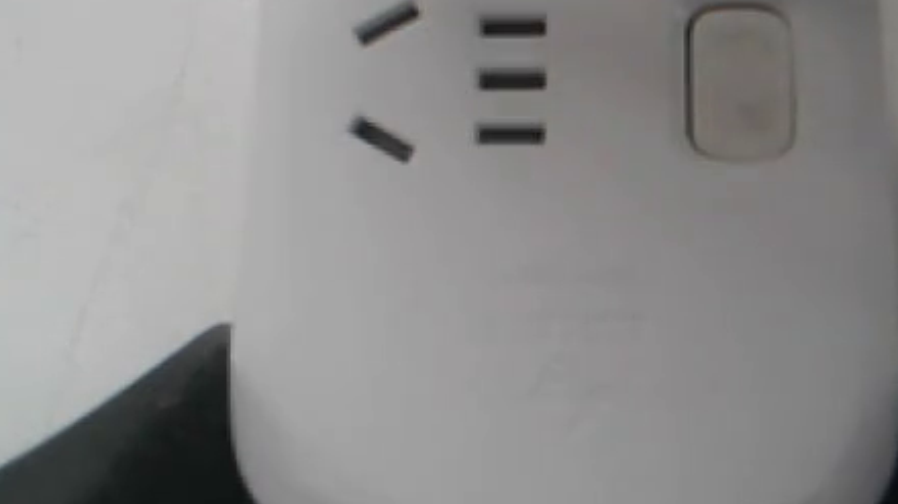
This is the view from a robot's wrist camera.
Looking at the switch @ [737, 45], how wide is it?
=> 1.1 cm
Longest side of the switch @ [737, 45] — how long?
=> 1.7 cm
Let me know the depth of the switch @ [737, 45].
=> 11.1 cm
